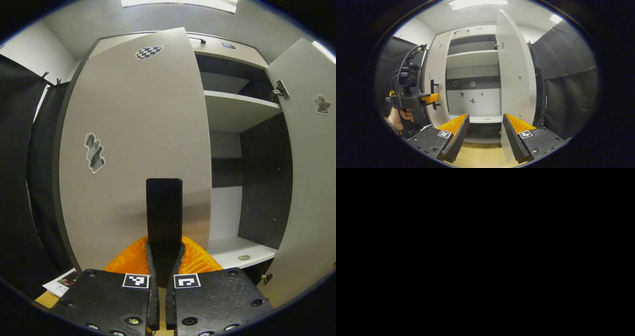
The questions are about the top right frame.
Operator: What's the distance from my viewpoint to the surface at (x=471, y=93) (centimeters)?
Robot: 60.3
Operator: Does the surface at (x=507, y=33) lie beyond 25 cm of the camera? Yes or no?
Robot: no
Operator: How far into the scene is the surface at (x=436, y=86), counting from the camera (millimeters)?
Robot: 238
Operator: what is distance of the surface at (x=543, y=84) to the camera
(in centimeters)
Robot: 75.1
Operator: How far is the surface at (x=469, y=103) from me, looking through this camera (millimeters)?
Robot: 605
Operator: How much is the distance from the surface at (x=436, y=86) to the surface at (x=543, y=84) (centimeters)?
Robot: 105.8
